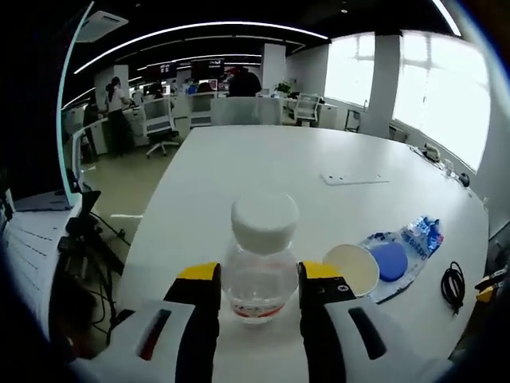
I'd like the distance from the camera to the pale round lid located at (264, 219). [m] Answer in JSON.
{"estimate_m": 0.069}

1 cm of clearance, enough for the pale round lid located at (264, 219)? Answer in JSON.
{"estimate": false}

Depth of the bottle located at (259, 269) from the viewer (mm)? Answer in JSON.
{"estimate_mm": 82}

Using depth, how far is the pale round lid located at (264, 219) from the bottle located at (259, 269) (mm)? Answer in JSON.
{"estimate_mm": 32}

